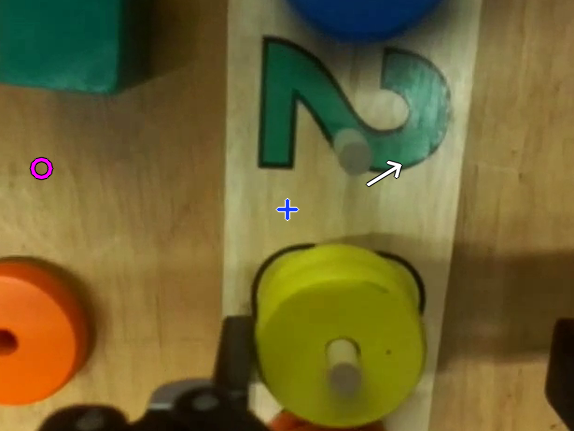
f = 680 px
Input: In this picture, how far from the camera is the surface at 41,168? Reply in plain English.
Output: Relative to the camera, the surface at 41,168 sits at a depth of 16.5cm.
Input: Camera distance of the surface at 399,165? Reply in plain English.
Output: Relative to the camera, the surface at 399,165 sits at a depth of 16.5cm.
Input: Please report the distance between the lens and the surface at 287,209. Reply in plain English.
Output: Looking through the camera, the surface at 287,209 is about 16.7cm away.
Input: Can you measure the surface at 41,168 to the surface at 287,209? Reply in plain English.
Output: The segment joining the surface at 41,168 and the surface at 287,209 has a length of 6.0cm.
